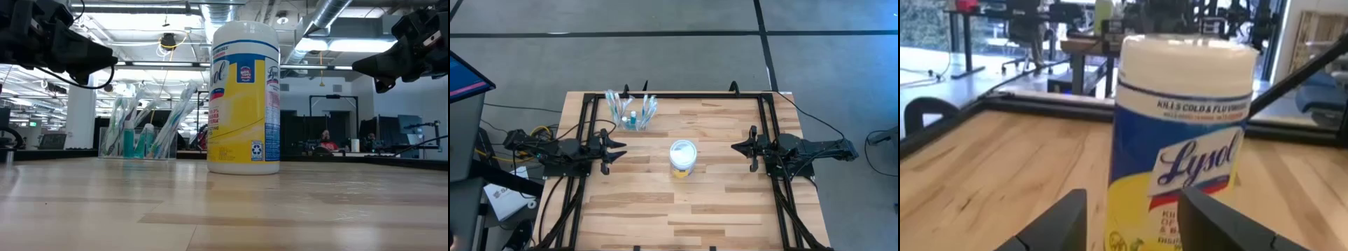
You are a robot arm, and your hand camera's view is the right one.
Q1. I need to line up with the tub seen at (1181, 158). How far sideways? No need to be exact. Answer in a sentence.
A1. Compared with the fingertips, the tub seen at (1181, 158) sits off to the side by 47 mm right.

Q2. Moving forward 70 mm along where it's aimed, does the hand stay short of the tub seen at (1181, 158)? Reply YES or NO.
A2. YES.

